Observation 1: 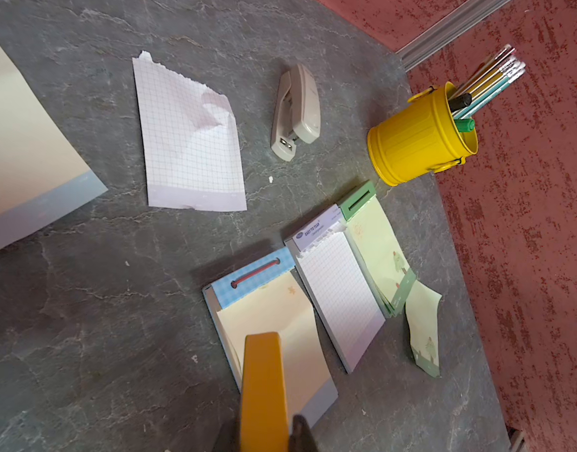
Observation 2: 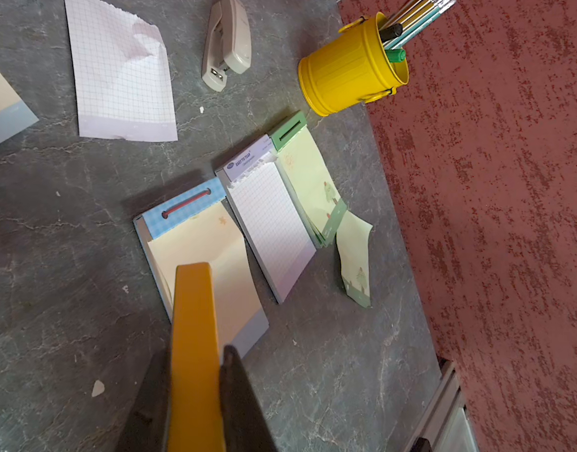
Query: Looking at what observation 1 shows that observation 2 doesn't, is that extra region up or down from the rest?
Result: up
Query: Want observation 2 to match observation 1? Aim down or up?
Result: up
